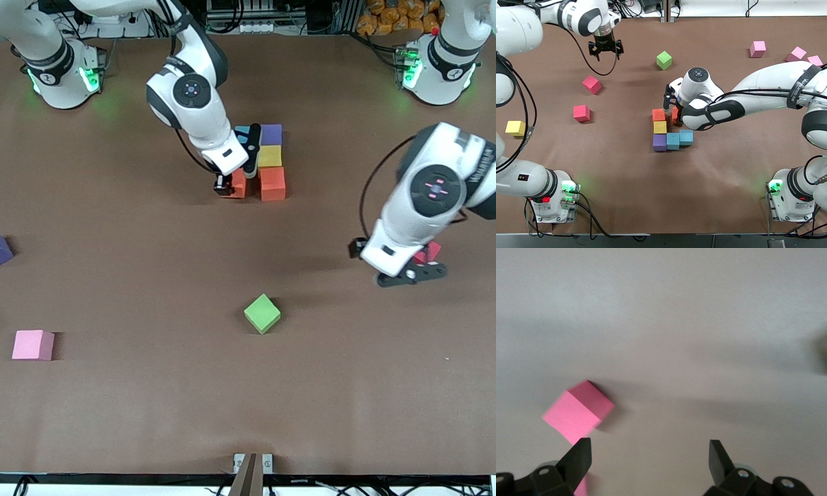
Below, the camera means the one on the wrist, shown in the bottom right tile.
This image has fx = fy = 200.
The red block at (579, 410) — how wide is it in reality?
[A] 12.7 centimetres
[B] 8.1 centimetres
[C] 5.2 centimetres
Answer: B
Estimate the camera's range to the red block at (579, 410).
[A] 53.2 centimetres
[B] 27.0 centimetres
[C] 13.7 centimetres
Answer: B
